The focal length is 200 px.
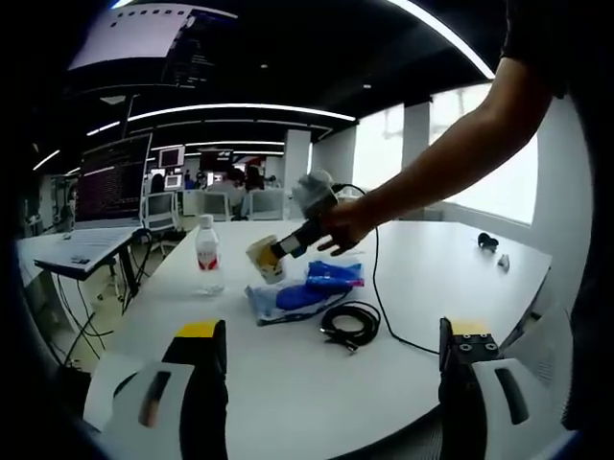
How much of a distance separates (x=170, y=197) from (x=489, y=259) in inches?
126.37

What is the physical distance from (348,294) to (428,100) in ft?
11.328

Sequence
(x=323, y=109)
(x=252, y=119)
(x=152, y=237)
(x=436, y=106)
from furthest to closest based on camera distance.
(x=252, y=119) > (x=323, y=109) > (x=436, y=106) > (x=152, y=237)

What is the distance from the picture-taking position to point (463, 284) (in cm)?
52.2

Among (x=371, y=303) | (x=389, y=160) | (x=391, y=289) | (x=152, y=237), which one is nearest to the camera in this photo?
(x=371, y=303)

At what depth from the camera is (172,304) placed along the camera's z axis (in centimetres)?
32.8

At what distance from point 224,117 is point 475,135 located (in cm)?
580.8

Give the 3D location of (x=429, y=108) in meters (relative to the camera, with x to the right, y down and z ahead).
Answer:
(1.637, -2.045, 2.470)

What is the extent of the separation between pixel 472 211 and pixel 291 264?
2.507 metres

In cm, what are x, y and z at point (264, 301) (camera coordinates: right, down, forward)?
(-12.9, 13.4, 39.1)

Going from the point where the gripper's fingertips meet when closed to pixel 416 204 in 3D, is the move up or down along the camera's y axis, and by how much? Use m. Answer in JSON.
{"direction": "up", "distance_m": 0.098}

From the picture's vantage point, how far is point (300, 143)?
5682 millimetres

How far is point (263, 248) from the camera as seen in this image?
1.172 feet

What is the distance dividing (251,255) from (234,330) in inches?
5.65

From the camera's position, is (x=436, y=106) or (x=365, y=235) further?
(x=436, y=106)

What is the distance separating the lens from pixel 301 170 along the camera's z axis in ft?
19.250

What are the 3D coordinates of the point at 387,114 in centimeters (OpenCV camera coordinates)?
(123.8, -251.1, 350.2)

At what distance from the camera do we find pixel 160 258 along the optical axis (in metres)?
2.092

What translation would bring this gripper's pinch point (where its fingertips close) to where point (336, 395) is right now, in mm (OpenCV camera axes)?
(15, 157, 81)

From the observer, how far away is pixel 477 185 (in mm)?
2031

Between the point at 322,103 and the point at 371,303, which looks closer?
the point at 371,303

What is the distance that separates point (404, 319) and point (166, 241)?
9.956 ft

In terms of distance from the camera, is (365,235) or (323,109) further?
(323,109)

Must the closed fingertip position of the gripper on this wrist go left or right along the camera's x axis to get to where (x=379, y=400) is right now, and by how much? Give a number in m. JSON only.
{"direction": "right", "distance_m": 0.071}

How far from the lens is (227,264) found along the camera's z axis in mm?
557

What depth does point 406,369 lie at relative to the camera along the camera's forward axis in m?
0.246

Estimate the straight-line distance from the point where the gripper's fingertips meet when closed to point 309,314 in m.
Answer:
0.271
